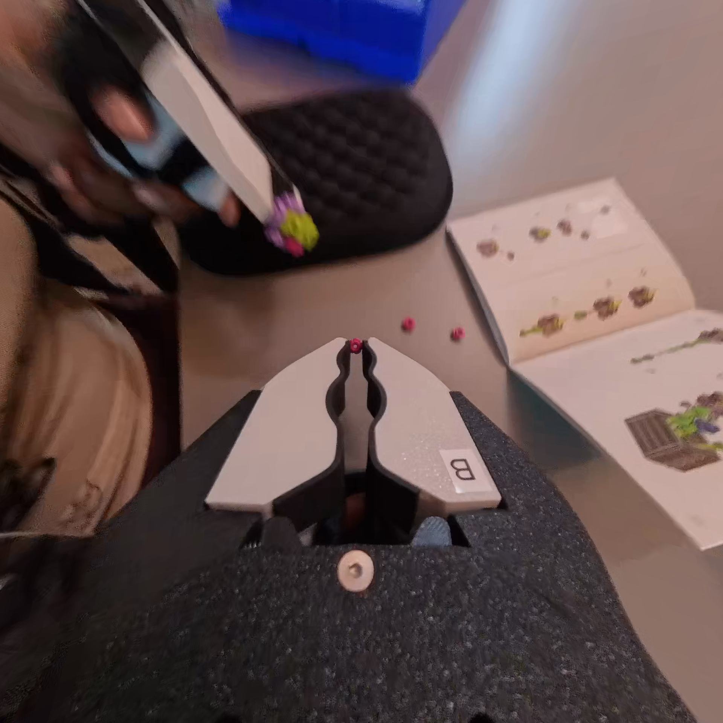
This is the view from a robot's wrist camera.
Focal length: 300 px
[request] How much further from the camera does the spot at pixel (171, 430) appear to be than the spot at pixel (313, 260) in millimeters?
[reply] 45
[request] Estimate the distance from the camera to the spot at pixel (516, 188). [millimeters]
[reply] 209
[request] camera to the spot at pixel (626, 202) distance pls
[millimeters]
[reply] 200
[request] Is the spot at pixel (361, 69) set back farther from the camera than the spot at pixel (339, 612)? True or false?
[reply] true
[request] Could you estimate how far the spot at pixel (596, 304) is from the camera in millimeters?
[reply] 177
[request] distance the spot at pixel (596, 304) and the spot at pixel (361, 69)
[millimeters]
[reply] 251
